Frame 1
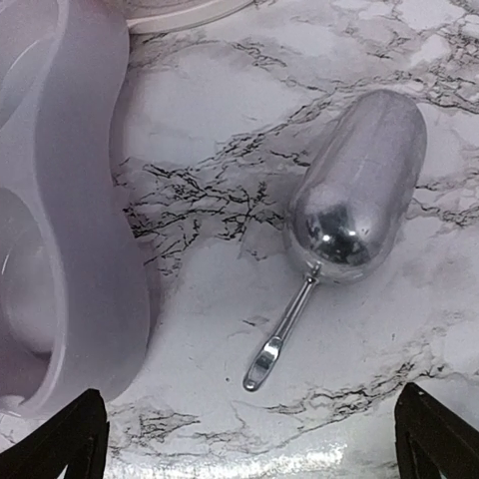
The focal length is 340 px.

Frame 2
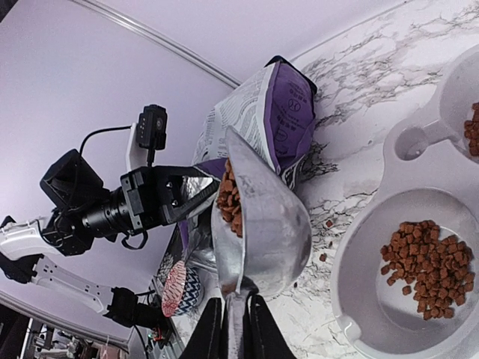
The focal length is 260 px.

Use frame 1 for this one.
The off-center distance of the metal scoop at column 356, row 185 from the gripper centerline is 4.7 centimetres right.
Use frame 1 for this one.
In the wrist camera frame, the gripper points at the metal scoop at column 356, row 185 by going up.
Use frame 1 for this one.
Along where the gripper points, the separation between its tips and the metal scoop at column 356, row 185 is 7.9 centimetres.
